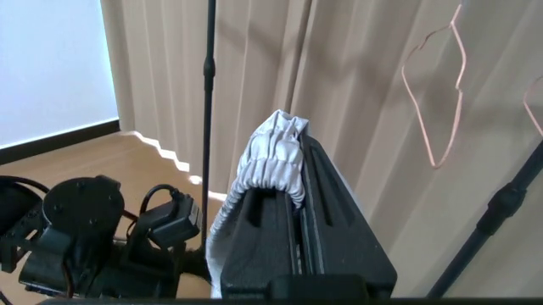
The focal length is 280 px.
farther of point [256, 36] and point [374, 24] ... Point [256, 36].
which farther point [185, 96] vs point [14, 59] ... Point [14, 59].
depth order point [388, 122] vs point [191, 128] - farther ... Point [191, 128].
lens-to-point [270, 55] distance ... 33.8 inches.
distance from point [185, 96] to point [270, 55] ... 18.8 inches.
